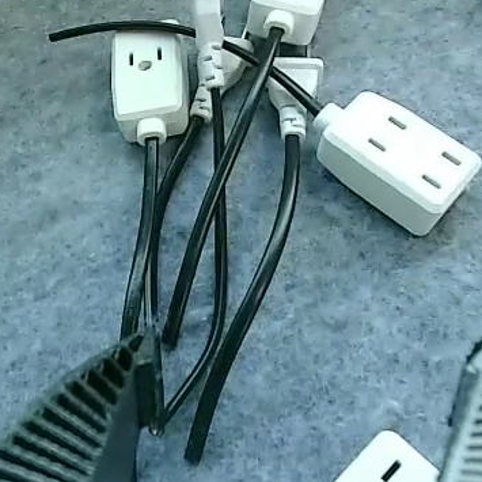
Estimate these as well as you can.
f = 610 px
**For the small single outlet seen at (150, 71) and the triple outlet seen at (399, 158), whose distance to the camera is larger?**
The small single outlet is more distant.

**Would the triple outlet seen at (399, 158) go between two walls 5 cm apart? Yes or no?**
yes

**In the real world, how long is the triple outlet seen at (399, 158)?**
I'd put the triple outlet seen at (399, 158) at 5.5 cm.

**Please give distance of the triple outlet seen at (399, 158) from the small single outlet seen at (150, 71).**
The distance is about 10.4 cm.

